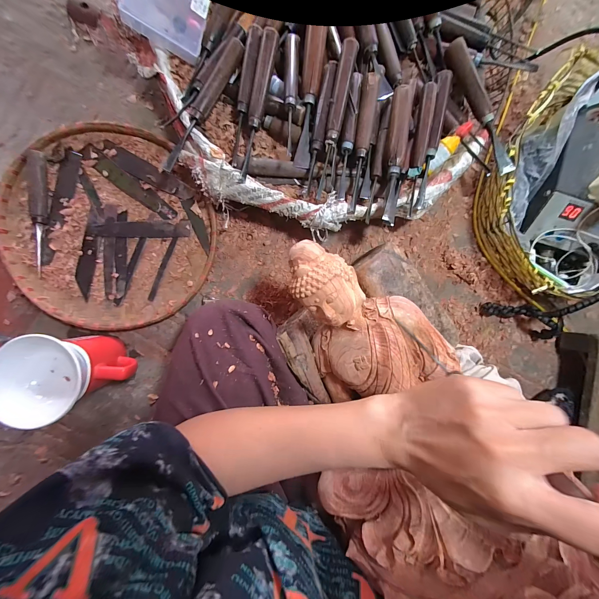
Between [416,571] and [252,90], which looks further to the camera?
[252,90]

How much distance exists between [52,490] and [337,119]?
42.9 centimetres

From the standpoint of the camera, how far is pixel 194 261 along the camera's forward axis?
1.350 ft

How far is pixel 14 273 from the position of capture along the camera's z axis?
14.96 inches

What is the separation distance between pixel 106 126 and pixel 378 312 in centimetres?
46.2

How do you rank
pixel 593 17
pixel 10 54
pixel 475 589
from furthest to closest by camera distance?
pixel 593 17, pixel 10 54, pixel 475 589

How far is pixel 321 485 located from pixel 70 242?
0.477 meters

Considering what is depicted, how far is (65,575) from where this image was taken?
0.127 m

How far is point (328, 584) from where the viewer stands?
0.766 ft

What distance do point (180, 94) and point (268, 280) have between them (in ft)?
0.882

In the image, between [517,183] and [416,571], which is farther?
[517,183]

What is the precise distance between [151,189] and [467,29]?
494 mm

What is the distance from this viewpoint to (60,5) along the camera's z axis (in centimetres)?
38.3

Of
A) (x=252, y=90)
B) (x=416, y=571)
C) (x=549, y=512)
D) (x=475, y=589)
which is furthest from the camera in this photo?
(x=252, y=90)

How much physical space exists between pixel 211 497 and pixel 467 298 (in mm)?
448

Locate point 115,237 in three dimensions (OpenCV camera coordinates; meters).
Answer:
(-0.280, -0.094, 0.399)

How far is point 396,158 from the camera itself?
330mm

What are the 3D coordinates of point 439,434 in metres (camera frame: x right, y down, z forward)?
(0.087, 0.084, 0.162)

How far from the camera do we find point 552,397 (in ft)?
1.414

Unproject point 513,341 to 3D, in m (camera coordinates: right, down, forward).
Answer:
(0.367, 0.072, 0.449)

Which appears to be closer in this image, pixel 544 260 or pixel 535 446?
pixel 535 446

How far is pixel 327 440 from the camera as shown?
0.208 m

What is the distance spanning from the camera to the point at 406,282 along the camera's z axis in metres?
0.331
